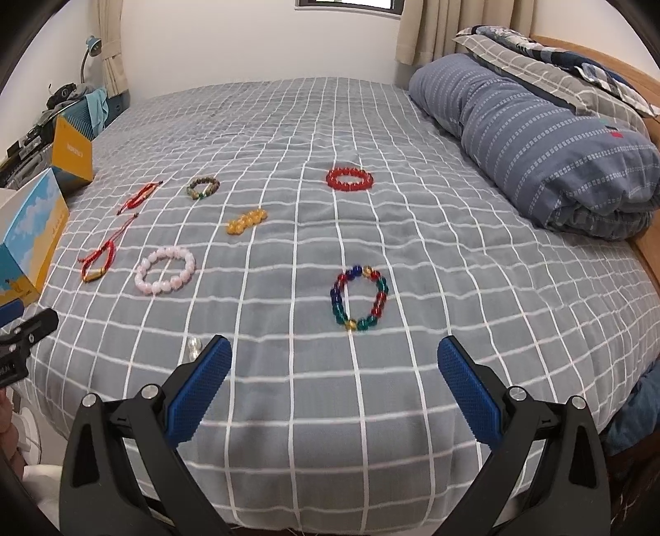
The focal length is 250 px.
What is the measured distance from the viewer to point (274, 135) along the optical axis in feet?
1.779

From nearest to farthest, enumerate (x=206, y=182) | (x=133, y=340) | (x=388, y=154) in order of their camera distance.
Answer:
(x=133, y=340) < (x=206, y=182) < (x=388, y=154)

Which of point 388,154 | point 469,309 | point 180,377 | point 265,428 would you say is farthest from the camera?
point 388,154

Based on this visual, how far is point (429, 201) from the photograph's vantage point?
0.339m

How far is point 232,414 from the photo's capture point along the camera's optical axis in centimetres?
15.1

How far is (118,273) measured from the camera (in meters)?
0.219

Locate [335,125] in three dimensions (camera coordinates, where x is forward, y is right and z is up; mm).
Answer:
(616, -4, 392)

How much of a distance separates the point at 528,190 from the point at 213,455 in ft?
1.666

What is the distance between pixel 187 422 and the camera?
6.1 centimetres

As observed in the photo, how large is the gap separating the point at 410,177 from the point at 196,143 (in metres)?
0.516

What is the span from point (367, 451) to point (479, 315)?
167 millimetres

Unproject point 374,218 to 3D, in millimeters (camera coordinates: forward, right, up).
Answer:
(309, 46, 62)

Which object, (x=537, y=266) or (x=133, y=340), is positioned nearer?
(x=133, y=340)

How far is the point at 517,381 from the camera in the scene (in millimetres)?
171

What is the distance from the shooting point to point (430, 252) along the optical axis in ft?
0.902

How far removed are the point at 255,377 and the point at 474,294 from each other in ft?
0.737

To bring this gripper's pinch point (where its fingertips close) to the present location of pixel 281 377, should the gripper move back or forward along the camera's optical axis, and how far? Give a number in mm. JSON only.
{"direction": "forward", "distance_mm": 48}

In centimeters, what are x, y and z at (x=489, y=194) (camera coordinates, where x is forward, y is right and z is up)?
(38.1, 27.1, 13.2)

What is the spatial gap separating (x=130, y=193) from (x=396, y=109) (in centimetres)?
86.4

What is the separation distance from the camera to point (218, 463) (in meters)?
0.123

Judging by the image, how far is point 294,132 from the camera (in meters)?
0.562

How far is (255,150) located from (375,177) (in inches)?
10.40

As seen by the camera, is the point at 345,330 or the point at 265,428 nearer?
the point at 265,428

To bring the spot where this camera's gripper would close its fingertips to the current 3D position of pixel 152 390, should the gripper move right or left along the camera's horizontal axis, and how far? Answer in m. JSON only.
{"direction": "left", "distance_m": 0.062}

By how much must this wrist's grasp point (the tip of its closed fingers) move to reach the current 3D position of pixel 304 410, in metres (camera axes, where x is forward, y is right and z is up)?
(0.030, -0.024, -0.064)

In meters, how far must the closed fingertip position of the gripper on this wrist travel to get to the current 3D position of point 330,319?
0.088

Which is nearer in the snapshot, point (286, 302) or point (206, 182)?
point (286, 302)
